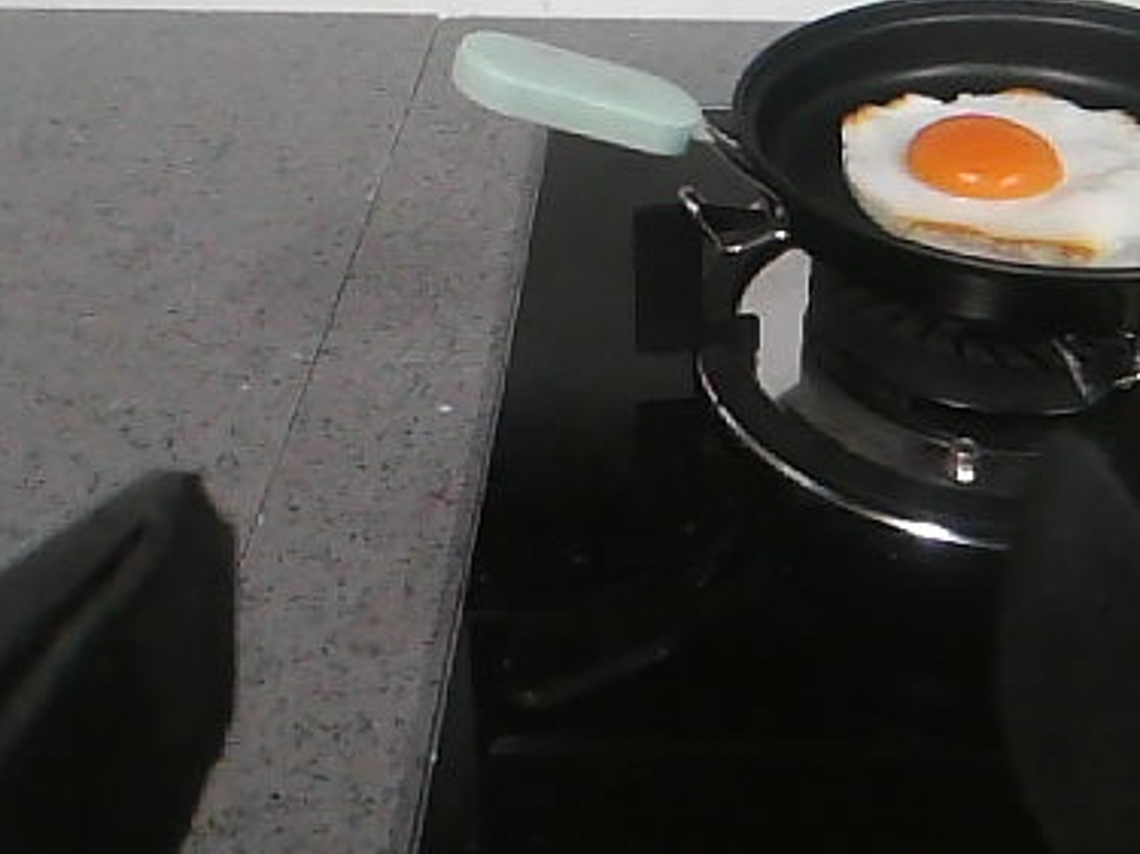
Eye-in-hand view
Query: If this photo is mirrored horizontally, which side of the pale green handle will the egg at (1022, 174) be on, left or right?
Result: Left.
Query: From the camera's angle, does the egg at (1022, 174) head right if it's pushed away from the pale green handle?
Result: Yes.
